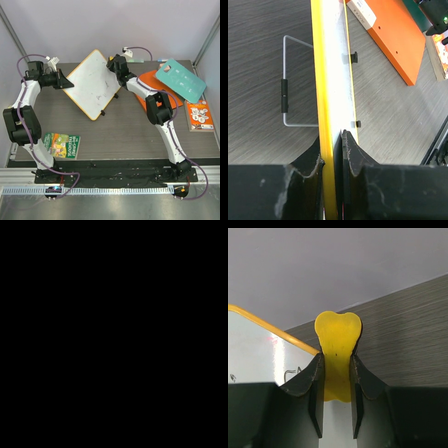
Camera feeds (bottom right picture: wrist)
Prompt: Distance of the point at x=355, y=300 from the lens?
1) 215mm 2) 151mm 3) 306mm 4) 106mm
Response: 3) 306mm

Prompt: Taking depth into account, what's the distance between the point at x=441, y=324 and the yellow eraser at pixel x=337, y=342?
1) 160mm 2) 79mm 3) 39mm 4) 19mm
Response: 1) 160mm

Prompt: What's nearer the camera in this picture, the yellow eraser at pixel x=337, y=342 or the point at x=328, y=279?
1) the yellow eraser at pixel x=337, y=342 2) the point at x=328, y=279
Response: 1) the yellow eraser at pixel x=337, y=342

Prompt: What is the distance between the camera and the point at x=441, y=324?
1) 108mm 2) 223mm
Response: 2) 223mm

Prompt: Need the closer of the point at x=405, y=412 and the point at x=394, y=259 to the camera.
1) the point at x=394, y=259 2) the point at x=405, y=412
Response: 2) the point at x=405, y=412

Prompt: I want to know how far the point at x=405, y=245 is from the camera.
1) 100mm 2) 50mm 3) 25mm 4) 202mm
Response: 4) 202mm

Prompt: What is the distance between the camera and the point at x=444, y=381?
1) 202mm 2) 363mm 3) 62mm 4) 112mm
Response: 1) 202mm

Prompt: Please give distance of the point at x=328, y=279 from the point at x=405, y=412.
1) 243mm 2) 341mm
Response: 1) 243mm

